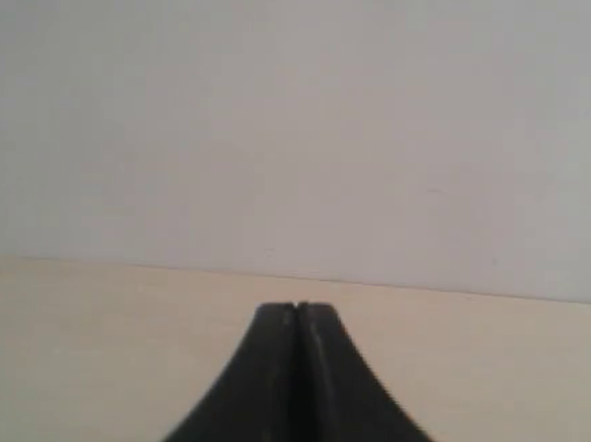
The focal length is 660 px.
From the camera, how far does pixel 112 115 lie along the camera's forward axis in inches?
26.86

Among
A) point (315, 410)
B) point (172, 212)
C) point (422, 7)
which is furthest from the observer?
point (172, 212)

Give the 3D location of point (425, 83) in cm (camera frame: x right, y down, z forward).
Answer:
(13.0, -13.8, 65.8)

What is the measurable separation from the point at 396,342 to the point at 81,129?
38.9 centimetres

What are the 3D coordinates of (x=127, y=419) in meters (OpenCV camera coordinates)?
(-0.134, 0.158, 0.549)

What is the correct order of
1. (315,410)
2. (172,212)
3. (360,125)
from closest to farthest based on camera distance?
(315,410) < (360,125) < (172,212)

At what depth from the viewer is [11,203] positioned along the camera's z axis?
2.408 feet

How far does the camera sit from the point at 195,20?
2.080 feet

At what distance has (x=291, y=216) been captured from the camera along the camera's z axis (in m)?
0.733

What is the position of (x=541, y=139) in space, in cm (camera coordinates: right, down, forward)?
(25.3, -8.4, 68.4)

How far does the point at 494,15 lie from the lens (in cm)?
62.6

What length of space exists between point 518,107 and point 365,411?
2.098ft

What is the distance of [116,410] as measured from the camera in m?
0.558

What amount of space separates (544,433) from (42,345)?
447 mm

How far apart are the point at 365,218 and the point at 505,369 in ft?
0.678

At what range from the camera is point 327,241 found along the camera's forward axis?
0.747m

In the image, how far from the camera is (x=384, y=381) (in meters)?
0.615

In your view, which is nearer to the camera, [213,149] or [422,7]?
[422,7]

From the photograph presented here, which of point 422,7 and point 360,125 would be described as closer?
point 422,7

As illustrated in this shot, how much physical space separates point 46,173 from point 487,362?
492mm

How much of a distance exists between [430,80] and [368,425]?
613 millimetres

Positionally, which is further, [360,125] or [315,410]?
[360,125]

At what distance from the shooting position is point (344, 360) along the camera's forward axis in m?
0.095
